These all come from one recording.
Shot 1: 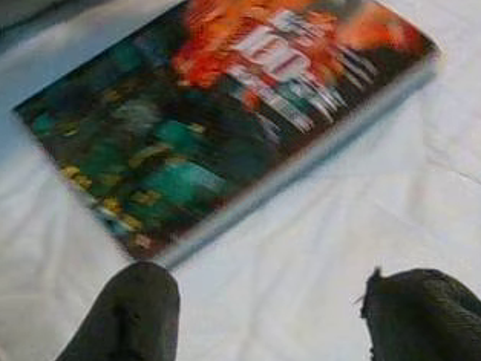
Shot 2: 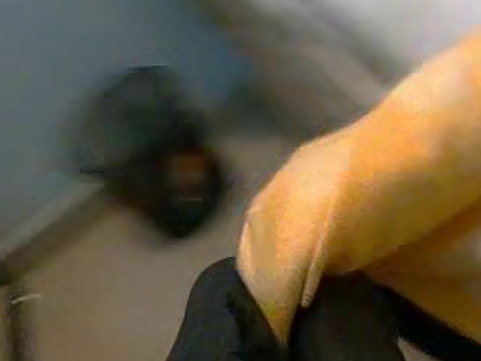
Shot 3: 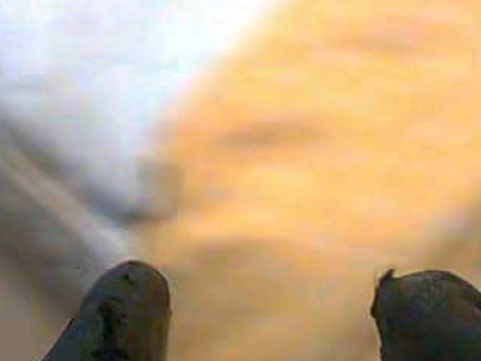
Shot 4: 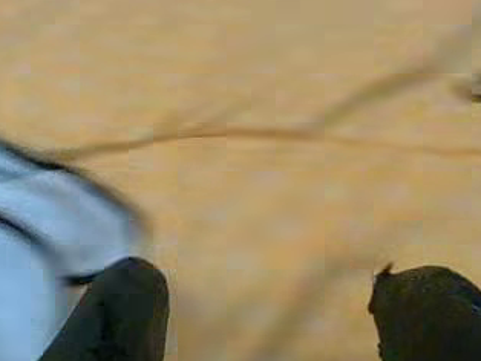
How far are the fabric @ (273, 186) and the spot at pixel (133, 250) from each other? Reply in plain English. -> Roughly 62 millimetres.
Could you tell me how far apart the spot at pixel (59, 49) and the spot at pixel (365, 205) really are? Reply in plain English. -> The distance is about 177 millimetres.
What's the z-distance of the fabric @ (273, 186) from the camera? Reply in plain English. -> I'd estimate 254 millimetres.
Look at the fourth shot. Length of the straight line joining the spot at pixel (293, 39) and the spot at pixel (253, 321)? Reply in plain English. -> It comes to 165 millimetres.
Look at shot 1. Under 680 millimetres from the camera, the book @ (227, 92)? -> yes
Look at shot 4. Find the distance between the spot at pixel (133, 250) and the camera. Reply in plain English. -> Roughly 245 millimetres.
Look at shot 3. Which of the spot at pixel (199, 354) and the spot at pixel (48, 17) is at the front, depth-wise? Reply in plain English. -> It looks like the spot at pixel (199, 354) is nearer.
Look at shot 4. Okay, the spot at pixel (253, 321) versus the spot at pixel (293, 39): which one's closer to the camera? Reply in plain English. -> The spot at pixel (253, 321) is closest.
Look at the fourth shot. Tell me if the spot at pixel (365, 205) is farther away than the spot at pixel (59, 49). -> no
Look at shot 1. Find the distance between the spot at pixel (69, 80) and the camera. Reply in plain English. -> 373 millimetres from the camera.
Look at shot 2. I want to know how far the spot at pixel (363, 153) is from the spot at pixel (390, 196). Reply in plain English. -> Close to 6 millimetres.
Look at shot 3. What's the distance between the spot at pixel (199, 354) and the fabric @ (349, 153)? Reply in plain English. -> Close to 119 millimetres.
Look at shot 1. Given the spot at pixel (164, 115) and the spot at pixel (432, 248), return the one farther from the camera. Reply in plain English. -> I'd go with the spot at pixel (164, 115).
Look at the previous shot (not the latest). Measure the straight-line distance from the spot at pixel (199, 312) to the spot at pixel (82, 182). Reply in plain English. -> About 112 millimetres.
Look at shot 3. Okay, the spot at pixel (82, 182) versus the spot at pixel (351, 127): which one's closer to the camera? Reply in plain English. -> The spot at pixel (351, 127), it seems.
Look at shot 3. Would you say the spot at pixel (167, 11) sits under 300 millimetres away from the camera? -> no
